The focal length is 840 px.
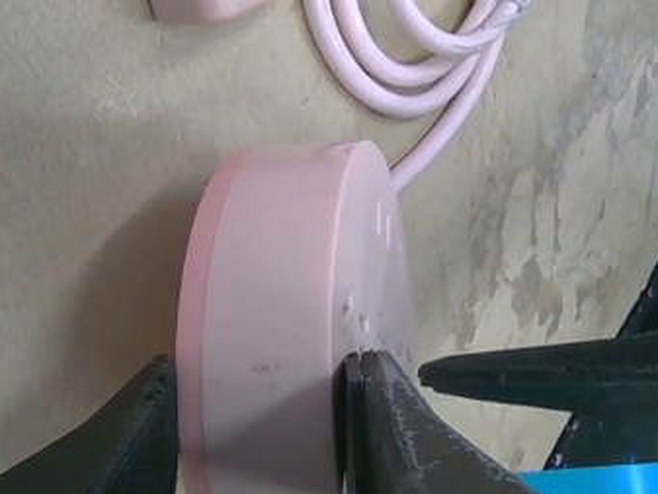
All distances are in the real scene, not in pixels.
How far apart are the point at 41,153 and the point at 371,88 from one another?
10.5cm

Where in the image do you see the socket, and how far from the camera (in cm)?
[280,317], 14.5 cm

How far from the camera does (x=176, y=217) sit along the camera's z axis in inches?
8.21

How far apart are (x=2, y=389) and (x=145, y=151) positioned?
62 millimetres

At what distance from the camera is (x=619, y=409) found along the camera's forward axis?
0.547 feet

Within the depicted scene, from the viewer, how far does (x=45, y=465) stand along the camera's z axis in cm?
9.3

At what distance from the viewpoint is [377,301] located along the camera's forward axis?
174mm

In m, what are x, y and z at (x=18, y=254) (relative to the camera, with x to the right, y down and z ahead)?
(-0.066, 0.002, 0.178)

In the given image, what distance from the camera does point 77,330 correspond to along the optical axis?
192mm

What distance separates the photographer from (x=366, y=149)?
6.86 inches

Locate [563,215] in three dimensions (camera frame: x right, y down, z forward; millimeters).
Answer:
(100, -14, 360)

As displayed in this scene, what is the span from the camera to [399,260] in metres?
0.194

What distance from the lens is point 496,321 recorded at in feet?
1.088

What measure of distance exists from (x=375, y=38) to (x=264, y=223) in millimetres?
118

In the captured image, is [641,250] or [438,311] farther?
[641,250]

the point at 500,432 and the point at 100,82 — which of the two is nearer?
the point at 100,82

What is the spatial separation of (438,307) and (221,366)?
166 mm

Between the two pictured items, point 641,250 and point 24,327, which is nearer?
point 24,327
